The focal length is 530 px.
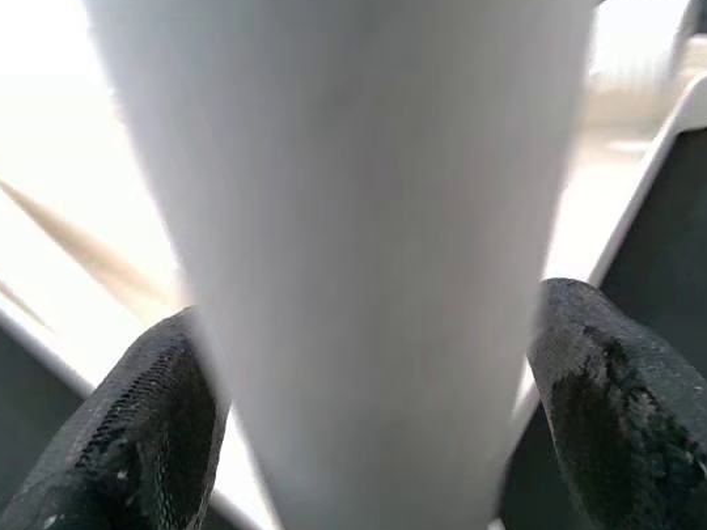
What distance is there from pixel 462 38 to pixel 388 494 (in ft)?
0.169

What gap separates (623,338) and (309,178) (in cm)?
4.9

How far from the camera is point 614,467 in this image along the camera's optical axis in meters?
0.068

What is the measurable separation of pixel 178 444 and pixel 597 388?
56 mm

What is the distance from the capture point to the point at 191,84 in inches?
1.93

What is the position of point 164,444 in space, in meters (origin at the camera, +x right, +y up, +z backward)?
(-0.024, -0.023, -0.066)

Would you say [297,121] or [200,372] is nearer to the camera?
[297,121]

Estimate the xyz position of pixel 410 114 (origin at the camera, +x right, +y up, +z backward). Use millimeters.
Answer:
(5, 14, -48)

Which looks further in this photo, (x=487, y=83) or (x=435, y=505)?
(x=435, y=505)

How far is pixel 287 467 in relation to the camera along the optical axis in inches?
2.72

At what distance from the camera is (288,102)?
0.154 feet

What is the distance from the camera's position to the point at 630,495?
6.6cm

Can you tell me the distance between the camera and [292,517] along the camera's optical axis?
0.074 meters

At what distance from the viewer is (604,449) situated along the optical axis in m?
0.070

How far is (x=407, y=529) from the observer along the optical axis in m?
0.069

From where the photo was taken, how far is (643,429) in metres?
0.063

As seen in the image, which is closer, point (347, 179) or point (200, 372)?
point (347, 179)

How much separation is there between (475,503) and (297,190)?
0.053 meters

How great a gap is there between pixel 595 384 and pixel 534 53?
0.146 ft

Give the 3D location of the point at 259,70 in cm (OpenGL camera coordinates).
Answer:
(-0.8, 1.7, -4.6)
